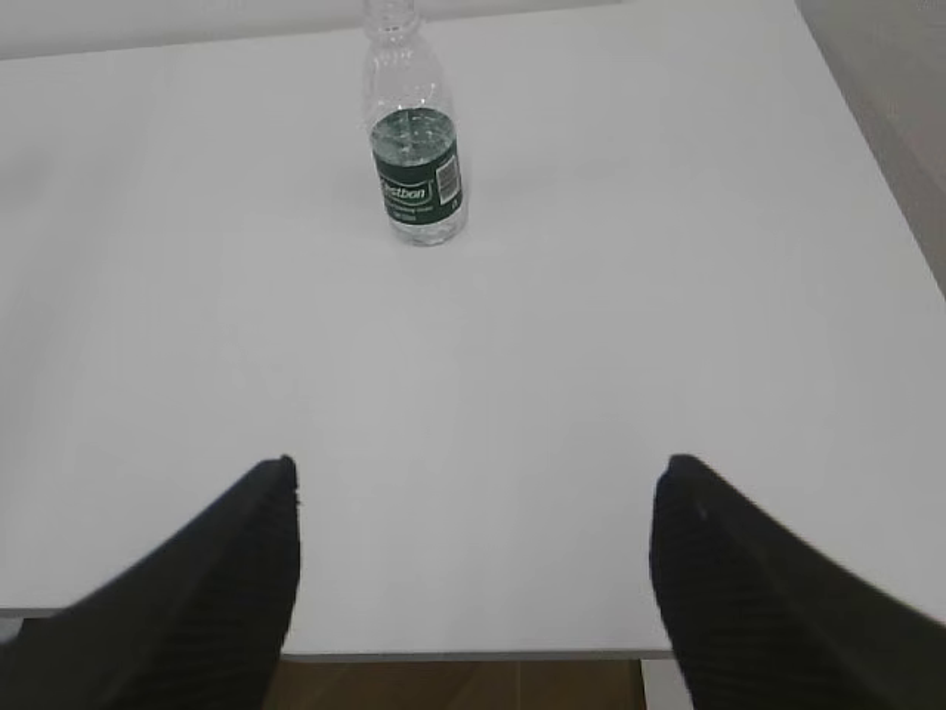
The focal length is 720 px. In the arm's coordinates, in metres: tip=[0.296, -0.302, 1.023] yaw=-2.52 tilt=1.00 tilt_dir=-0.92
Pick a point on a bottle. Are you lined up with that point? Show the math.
Bottle: pixel (416, 136)
Where the gripper would land if lowered vertically: (487, 687)
Offset right in the image ≈ -0.036 m
Offset up in the image ≈ 0.304 m
Image right, in the arm's axes = (cos(yaw), sin(yaw)) = (cos(-2.52), sin(-2.52)) = (-0.813, -0.582)
Image up, in the arm's axes = (-sin(yaw), cos(yaw)) = (0.582, -0.813)
Move = offset right · image right + offset up · image up = -0.036 · (-0.813, -0.582) + 0.304 · (0.582, -0.813) = (0.206, -0.226) m
New position = tip + move = (0.296, -0.302) + (0.206, -0.226) = (0.502, -0.528) m
Distance to move = √(0.206² + (-0.226)²) = 0.306 m
Lined up (within 0.02 m)? 0.306 ≥ 0.02, so no
